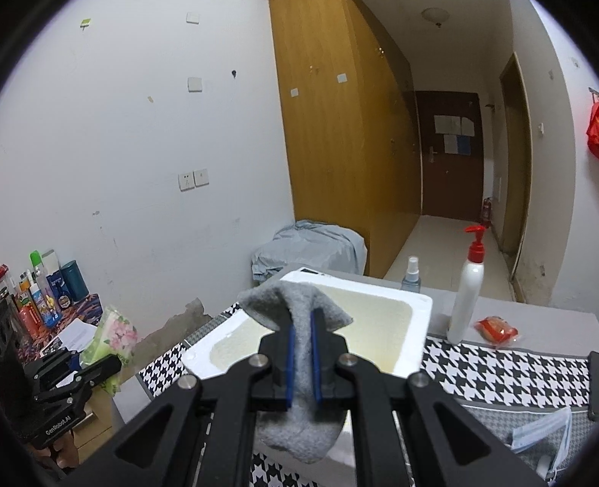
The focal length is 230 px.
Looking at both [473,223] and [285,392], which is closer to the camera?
[285,392]

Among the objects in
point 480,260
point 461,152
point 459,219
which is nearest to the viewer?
point 480,260

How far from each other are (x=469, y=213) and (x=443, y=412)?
3.987 m

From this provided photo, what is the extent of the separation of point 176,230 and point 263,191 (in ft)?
2.074

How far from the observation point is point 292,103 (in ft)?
4.654

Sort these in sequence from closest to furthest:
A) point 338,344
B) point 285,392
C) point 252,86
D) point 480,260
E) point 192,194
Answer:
1. point 285,392
2. point 338,344
3. point 480,260
4. point 192,194
5. point 252,86

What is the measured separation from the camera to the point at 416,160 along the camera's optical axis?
9.504 feet

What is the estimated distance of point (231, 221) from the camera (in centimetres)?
130.9

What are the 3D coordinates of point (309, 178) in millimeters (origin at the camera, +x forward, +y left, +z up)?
(1585, -67, 457)

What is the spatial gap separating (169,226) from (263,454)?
41.84 inches

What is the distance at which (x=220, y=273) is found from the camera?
1.288 metres

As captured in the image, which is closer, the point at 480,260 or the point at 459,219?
the point at 480,260

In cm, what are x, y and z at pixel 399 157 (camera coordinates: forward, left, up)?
(199.7, -95.7, 84.2)

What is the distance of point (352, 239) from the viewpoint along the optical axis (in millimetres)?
1430

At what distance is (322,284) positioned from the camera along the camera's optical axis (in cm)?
25.9

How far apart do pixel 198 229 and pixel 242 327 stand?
105.3 cm

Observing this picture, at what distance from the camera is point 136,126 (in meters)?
0.764

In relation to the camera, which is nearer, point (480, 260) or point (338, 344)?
point (338, 344)

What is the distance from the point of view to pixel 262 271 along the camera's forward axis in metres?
1.360

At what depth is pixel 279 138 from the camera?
152.3cm

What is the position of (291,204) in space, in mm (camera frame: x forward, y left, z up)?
(1732, 61, 293)

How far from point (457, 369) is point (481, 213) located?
3658 mm

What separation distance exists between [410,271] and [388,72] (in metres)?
2.189
